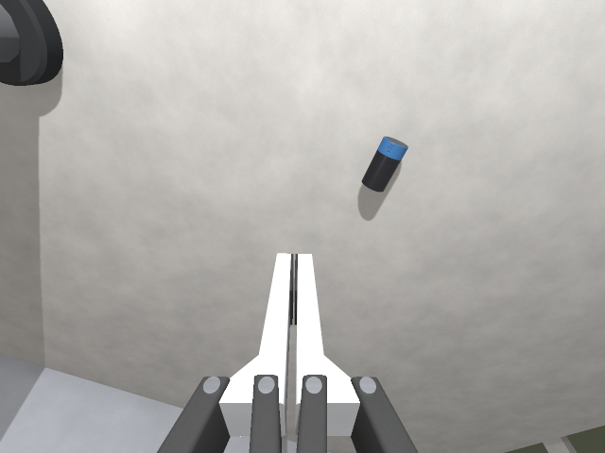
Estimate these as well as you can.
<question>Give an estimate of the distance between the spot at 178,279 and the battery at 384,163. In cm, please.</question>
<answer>My estimate is 33.3 centimetres.</answer>
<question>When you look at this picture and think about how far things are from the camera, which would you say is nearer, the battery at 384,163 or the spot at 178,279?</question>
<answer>The battery at 384,163, it seems.</answer>
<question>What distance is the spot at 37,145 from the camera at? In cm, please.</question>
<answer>That's 28.7 centimetres.</answer>
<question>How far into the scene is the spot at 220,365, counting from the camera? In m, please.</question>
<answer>The camera is 0.531 metres from the spot at 220,365.</answer>
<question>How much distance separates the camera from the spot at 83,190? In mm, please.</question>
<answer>315 millimetres from the camera.</answer>
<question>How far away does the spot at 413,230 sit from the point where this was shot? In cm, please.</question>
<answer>Roughly 32.8 centimetres from the viewpoint.</answer>
